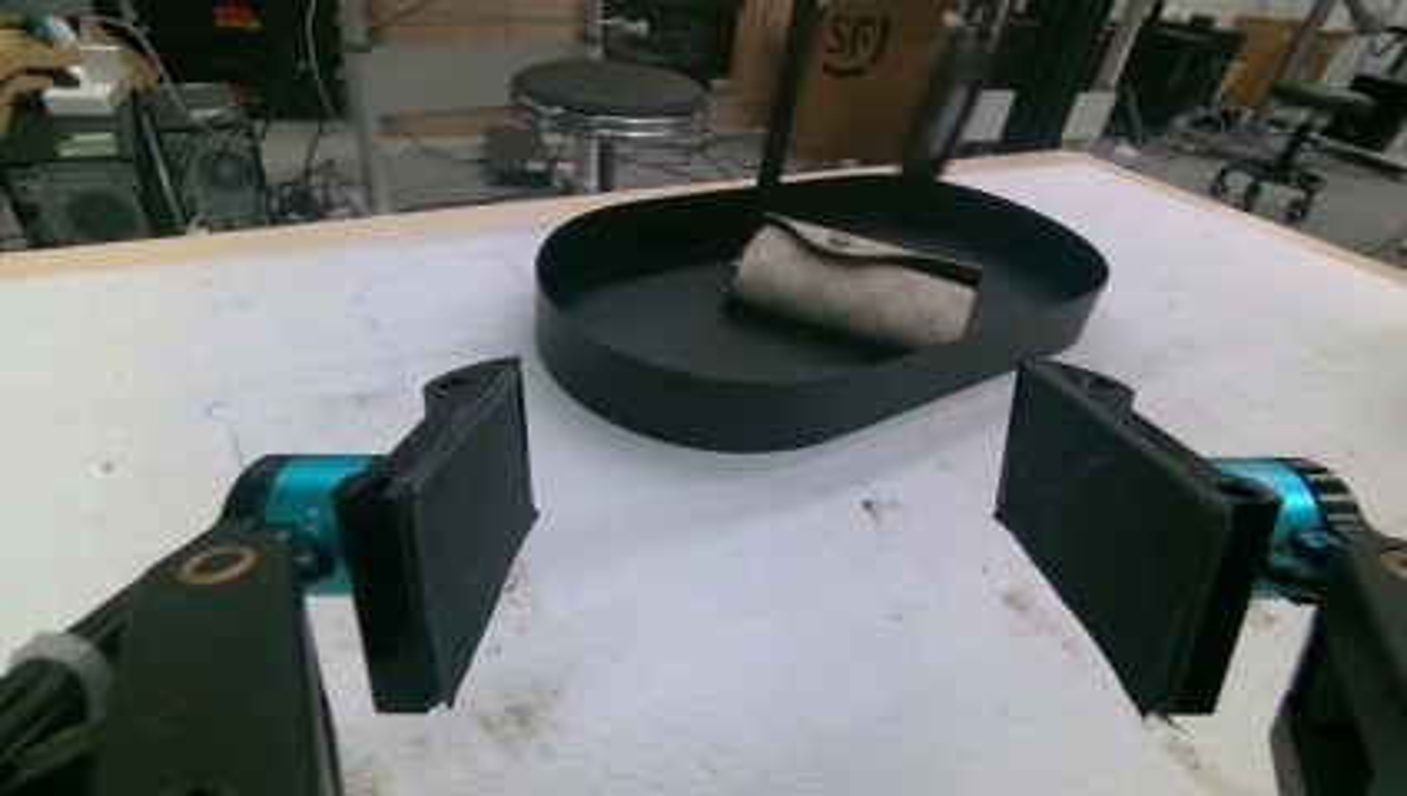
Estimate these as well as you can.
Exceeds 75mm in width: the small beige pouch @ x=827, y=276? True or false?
false

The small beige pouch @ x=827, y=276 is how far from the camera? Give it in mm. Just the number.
317

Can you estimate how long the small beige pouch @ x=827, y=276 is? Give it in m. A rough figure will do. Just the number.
0.10

